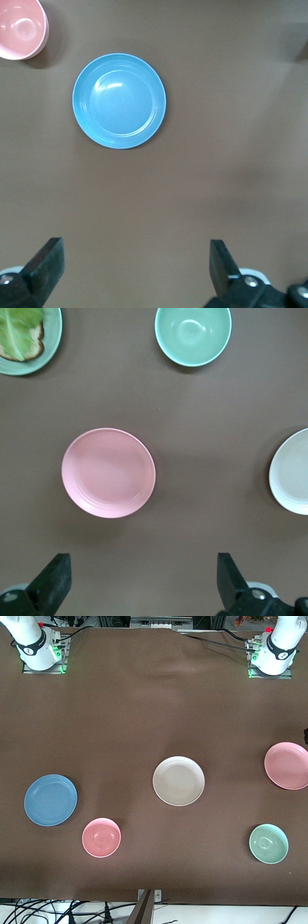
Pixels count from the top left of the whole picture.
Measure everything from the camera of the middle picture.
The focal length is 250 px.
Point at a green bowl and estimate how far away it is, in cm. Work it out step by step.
Location: (193, 333)
Endpoints: (156, 337), (229, 337)
Span in pixels = 229 - 156 = 73 px
Actual span ≈ 13.2 cm
Distance from the camera = focal length * actual span / span in pixels = 250 * 13.2 / 73 = 45.2 cm
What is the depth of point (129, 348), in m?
0.488
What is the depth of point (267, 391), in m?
0.507
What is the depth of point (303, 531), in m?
0.583
